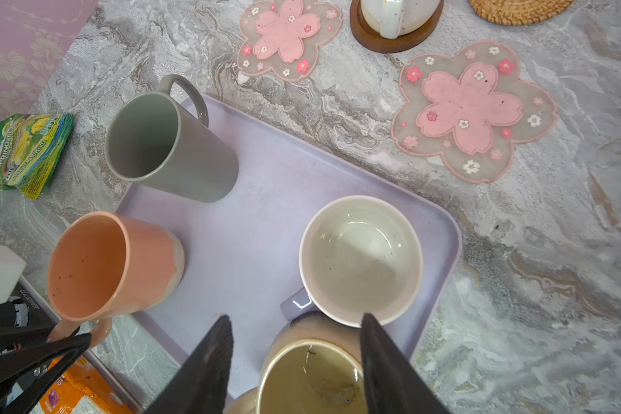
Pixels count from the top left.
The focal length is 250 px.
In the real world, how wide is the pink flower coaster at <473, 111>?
145 mm.

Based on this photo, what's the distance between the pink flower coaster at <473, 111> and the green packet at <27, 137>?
620 mm.

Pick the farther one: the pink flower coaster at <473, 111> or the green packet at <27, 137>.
The green packet.

